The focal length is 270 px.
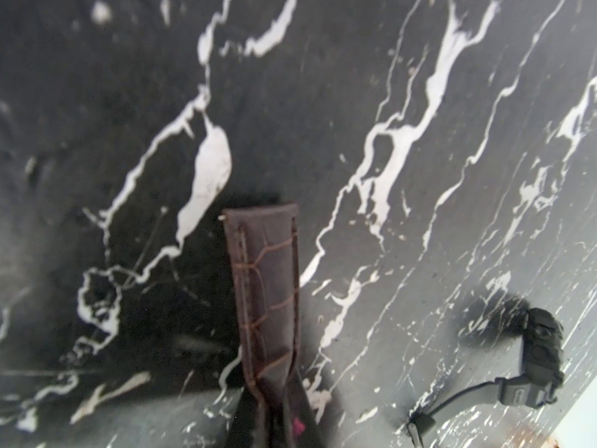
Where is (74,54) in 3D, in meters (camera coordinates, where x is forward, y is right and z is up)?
(0.042, -0.038, 0.027)

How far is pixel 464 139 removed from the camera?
0.343 ft

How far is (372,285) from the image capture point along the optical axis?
108mm

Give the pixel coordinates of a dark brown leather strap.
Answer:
(265, 286)

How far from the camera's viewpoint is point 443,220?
0.116 m

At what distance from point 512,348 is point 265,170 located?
10.42 inches

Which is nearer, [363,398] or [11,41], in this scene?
[11,41]

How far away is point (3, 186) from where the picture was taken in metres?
0.043

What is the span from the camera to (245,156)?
0.064 m

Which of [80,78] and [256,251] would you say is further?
[256,251]

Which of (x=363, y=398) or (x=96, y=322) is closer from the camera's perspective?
(x=96, y=322)

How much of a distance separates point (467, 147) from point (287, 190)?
0.076 metres

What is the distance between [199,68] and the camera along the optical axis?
0.172ft

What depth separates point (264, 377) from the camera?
77 millimetres

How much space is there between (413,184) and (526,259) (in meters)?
0.131

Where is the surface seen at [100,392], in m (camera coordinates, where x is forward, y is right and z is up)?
(0.066, -0.052, -0.041)

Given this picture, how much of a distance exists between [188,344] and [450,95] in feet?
0.354

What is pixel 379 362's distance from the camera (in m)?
0.133
